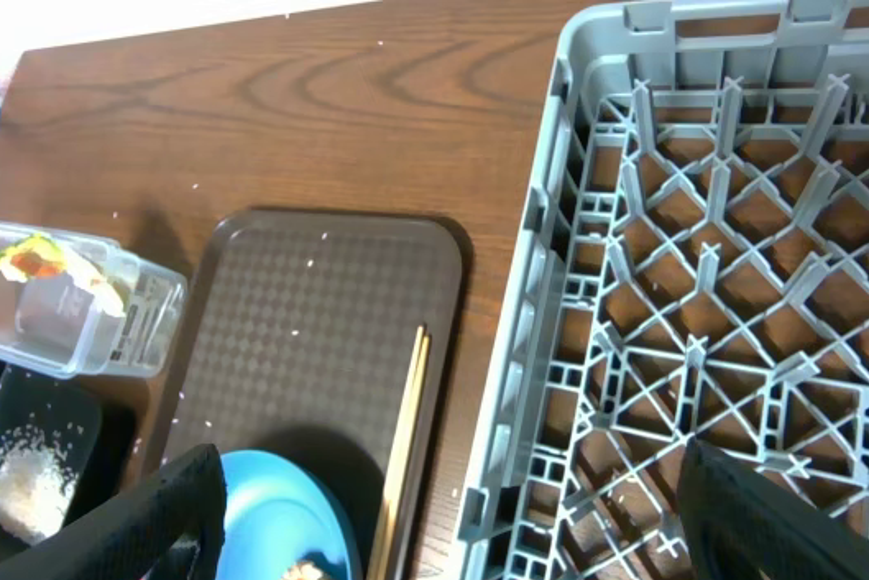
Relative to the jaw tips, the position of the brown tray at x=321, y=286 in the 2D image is higher.
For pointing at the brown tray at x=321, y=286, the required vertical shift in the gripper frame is down.
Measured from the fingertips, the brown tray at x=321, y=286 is 43.1 cm away.
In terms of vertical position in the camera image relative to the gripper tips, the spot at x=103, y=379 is further up.
